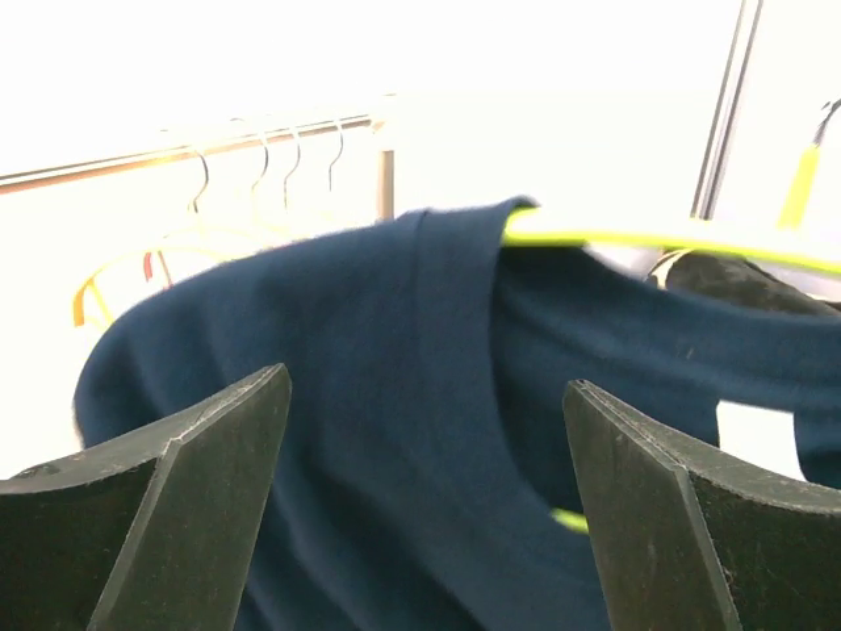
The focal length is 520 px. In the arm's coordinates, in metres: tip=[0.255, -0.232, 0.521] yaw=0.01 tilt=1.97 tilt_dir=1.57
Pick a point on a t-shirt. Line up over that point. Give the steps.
T-shirt: at (434, 342)
Spot straight below the gripper: (426, 435)
Offset right in the picture ≈ 0.002 m
Offset up in the picture ≈ 0.007 m
Picture right, in the arm's axes = (cos(yaw), sin(yaw)) = (cos(0.01), sin(0.01)) = (1.000, 0.010)
Picture up, in the arm's axes = (-sin(yaw), cos(yaw)) = (-0.010, 1.000)
Move = offset right × picture right + offset up × picture up = 0.002 × (1.000, 0.010) + 0.007 × (-0.010, 1.000) = (0.002, 0.007) m
Target = tip + move = (0.255, -0.232) + (0.002, 0.007) = (0.257, -0.225) m
Distance to move = √(0.002² + 0.007²) = 0.007 m
Already lined up (within 0.02 m)? 0.007 < 0.02, so yes
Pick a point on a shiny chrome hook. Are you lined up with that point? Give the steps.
Shiny chrome hook: at (337, 121)
Spot straight below the gripper: (426, 435)
Offset right in the picture ≈ -0.079 m
Offset up in the picture ≈ 0.317 m
Picture right, in the arm's axes = (cos(yaw), sin(yaw)) = (cos(0.01), sin(0.01)) = (1.000, 0.010)
Picture up, in the arm's axes = (-sin(yaw), cos(yaw)) = (-0.010, 1.000)
Move = offset right × picture right + offset up × picture up = -0.079 × (1.000, 0.010) + 0.317 × (-0.010, 1.000) = (-0.082, 0.316) m
Target = tip + move = (0.255, -0.232) + (-0.082, 0.316) = (0.173, 0.084) m
Distance to move = √((-0.082)² + 0.316²) = 0.326 m
Lined up (within 0.02 m)? 0.326 ≥ 0.02, so no
